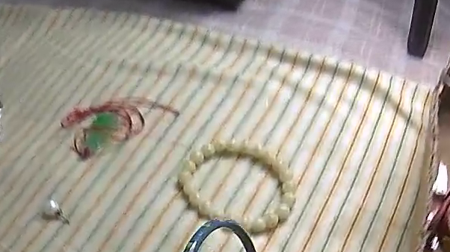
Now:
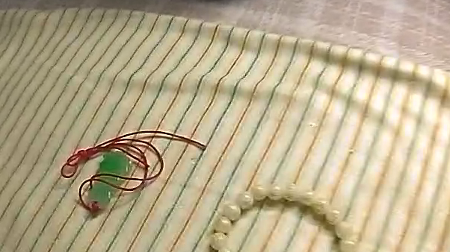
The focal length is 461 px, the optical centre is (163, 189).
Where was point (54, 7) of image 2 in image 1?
[64, 7]
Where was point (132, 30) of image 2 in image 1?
[128, 28]
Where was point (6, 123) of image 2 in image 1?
[16, 89]
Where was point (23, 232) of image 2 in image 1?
[23, 168]
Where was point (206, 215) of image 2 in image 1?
[176, 161]
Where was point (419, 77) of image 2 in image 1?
[355, 73]
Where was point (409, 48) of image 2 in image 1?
[349, 54]
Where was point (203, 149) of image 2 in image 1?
[177, 115]
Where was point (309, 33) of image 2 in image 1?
[269, 39]
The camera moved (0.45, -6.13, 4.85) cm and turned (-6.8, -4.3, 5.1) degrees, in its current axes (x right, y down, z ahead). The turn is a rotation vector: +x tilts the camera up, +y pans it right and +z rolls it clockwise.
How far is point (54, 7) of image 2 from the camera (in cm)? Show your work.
Same point in image 1: (64, 7)
Lens distortion: too large to triangulate
Estimated depth ≈ 30.4 cm
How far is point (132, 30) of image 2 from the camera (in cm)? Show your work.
Same point in image 1: (128, 28)
Lens distortion: too large to triangulate
Estimated depth ≈ 27.2 cm
